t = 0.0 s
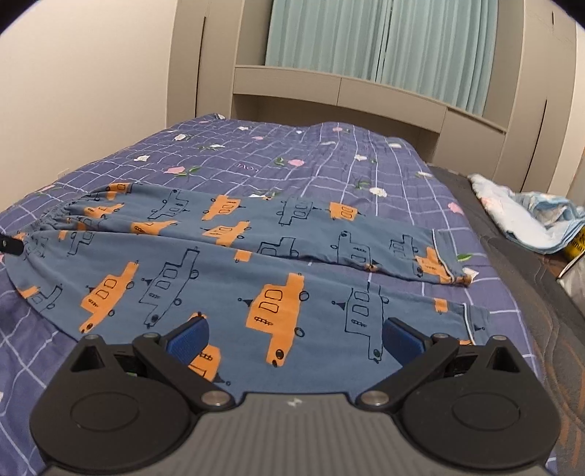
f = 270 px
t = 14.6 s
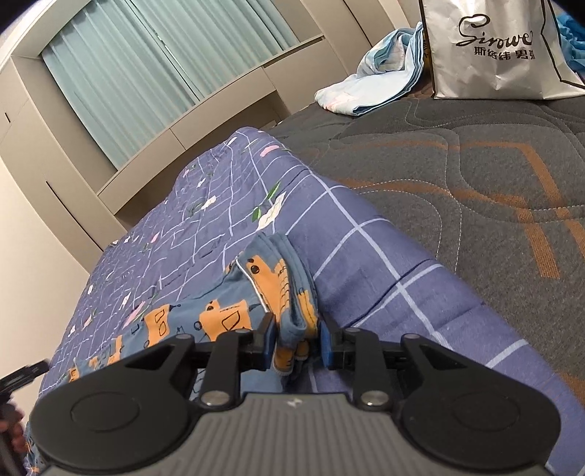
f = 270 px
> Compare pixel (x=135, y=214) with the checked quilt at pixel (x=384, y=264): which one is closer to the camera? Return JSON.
{"answer": "checked quilt at pixel (x=384, y=264)"}
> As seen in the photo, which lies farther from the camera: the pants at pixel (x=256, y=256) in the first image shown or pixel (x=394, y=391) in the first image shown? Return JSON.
{"answer": "pants at pixel (x=256, y=256) in the first image shown"}
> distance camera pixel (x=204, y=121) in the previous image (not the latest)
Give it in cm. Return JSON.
{"answer_cm": 107.4}
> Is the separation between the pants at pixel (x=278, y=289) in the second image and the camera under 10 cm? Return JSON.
{"answer": false}
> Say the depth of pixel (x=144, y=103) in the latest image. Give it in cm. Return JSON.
{"answer_cm": 163.2}
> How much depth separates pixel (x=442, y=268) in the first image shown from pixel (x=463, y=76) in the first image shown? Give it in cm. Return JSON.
{"answer_cm": 111.8}
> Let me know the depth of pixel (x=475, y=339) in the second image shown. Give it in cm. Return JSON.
{"answer_cm": 9.6}
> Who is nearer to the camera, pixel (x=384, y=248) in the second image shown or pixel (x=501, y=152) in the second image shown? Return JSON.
{"answer": "pixel (x=384, y=248) in the second image shown"}
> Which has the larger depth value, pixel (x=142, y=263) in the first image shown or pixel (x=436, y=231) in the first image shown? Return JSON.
{"answer": "pixel (x=436, y=231) in the first image shown"}
